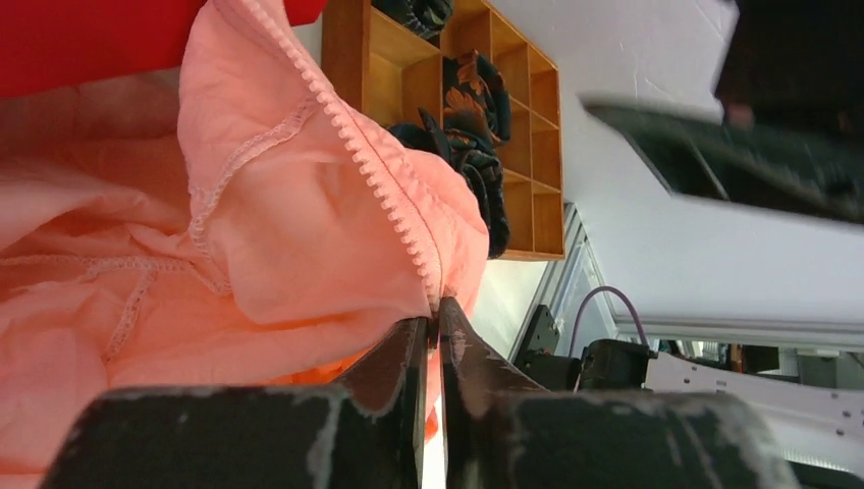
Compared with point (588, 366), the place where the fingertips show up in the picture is higher.
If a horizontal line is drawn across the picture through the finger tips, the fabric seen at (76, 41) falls above it.
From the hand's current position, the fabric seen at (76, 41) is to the left.
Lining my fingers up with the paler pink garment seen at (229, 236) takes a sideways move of 0.071 m to the left.
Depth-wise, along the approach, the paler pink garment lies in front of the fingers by 0.020 m.
